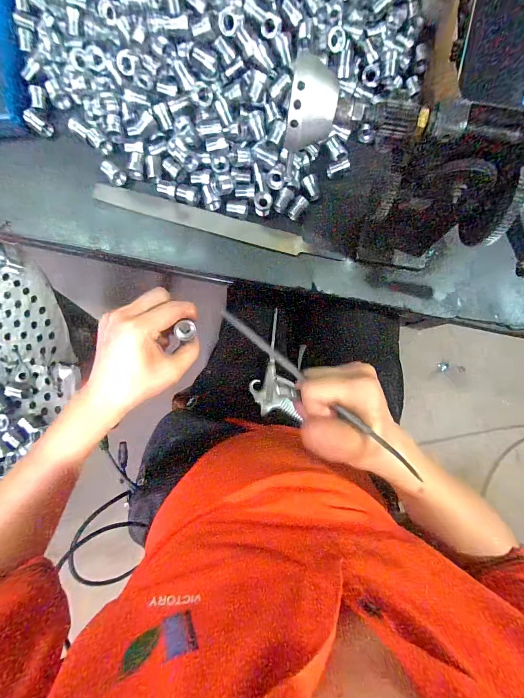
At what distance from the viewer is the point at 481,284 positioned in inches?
14.99

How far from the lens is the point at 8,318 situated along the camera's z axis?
16.91 inches

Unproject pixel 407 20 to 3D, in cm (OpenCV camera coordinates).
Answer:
(17.5, -39.2, 38.1)

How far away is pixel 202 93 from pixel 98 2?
6.25 inches

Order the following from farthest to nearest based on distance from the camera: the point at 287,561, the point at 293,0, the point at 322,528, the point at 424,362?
the point at 424,362 → the point at 293,0 → the point at 322,528 → the point at 287,561

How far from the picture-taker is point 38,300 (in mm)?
422

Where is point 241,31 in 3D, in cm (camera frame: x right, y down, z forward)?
(-2.0, -32.1, 32.3)

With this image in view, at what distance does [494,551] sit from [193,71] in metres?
0.570

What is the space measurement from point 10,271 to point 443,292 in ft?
1.830

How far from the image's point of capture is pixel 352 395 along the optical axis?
0.221m

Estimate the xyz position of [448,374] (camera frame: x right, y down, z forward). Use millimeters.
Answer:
(587, 81, 979)

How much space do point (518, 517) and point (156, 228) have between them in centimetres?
144.5

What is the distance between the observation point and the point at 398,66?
37.1 centimetres

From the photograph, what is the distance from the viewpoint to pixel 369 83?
372 mm

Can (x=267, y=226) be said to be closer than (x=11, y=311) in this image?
Yes

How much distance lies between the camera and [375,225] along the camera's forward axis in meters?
0.374

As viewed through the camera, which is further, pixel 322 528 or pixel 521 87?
pixel 521 87

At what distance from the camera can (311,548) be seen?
0.239 m

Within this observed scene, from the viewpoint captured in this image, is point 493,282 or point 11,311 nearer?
point 493,282

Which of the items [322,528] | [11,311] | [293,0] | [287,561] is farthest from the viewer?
[11,311]

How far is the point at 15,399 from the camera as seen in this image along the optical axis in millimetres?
401

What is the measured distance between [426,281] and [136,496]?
459mm

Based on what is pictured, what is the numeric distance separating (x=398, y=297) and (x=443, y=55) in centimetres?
27.5
